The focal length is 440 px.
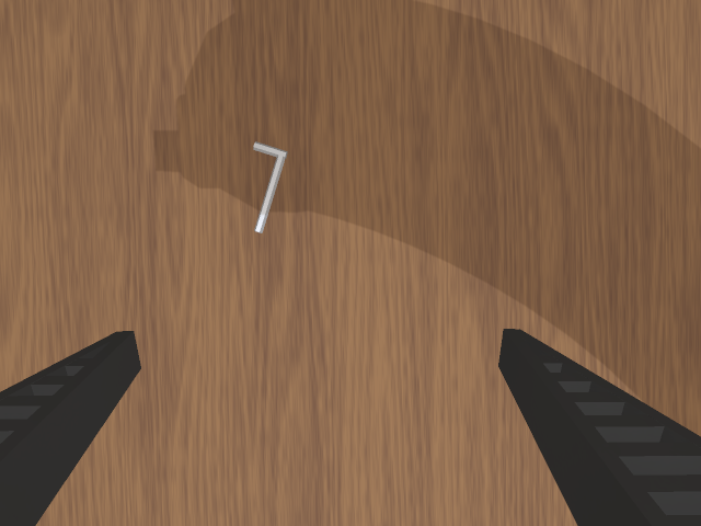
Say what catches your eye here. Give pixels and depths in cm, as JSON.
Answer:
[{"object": "hex key", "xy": [272, 183], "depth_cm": 27.9}]

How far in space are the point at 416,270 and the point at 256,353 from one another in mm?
117

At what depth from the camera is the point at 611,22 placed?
0.284 m

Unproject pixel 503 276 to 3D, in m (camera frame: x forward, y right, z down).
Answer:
(0.287, 0.099, 0.009)

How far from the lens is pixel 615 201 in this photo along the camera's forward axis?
0.287 m

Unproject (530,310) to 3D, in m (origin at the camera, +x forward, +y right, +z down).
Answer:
(0.288, 0.117, 0.031)

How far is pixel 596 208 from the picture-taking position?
28.7 centimetres

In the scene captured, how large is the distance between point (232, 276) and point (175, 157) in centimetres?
8.4

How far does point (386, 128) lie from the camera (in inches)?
11.17

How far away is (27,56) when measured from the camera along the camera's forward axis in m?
0.280

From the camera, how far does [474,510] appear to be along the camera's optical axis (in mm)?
291

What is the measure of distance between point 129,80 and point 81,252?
0.373 feet

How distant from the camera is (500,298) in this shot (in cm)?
28.7

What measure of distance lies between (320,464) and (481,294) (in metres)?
0.152

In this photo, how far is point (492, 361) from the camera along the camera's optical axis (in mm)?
288
